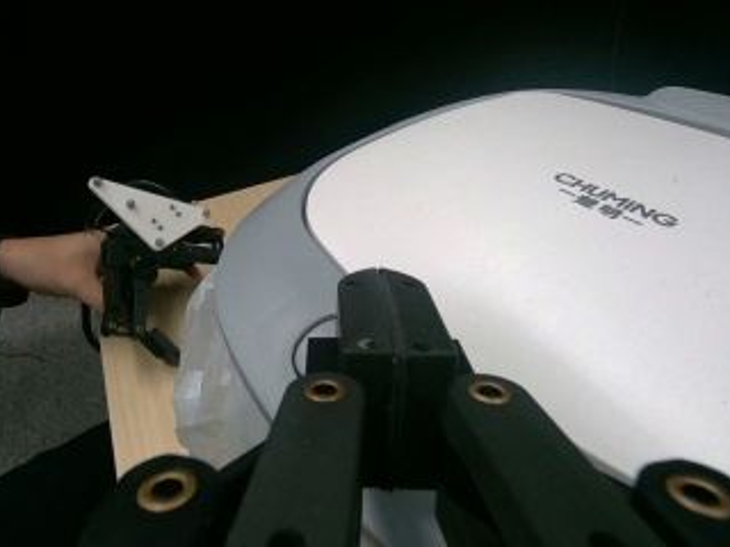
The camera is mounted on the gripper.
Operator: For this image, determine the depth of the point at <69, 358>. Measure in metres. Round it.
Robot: Close to 1.18 m.
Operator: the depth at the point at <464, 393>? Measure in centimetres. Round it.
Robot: Its depth is about 7 cm.
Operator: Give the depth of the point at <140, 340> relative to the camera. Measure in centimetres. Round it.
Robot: It's roughly 40 cm from the lens.
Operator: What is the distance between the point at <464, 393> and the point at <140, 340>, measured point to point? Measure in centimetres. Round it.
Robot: About 38 cm, straight-line.
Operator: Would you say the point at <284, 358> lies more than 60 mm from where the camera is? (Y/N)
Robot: Y
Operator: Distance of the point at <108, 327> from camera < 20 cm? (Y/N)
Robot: N
